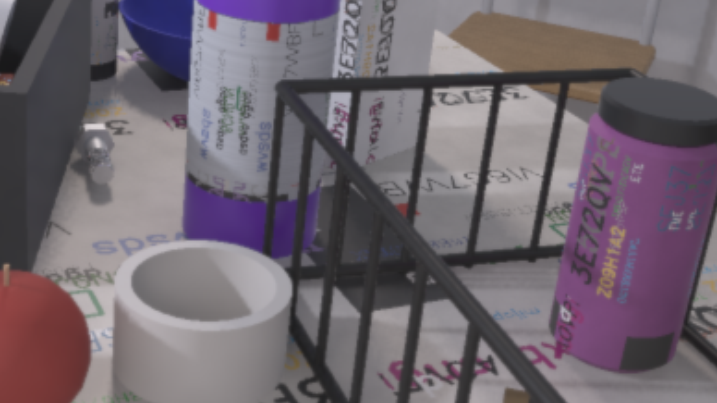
**Question:** Who is nearer to the camera, the jar at (638, 222) or the bolt at (97, 150)?
**Answer:** jar

**Question:** How far into the scene is pixel (303, 307), counting from the camera in millimeters?
**Answer:** 708

**Question:** What margin of depth does pixel (547, 56) have over pixel (671, 191) in millimeters?
**Answer:** 2056

**Question:** Of pixel (629, 291) and pixel (614, 52), which is a longer way from the camera?
**Answer:** pixel (614, 52)

**Question:** What's the z-distance of pixel (352, 400) from the camera in millimeters?
**Answer:** 595

**Question:** How far does the jar at (638, 222) sit from pixel (547, 56) in millimeters?
**Answer:** 2091

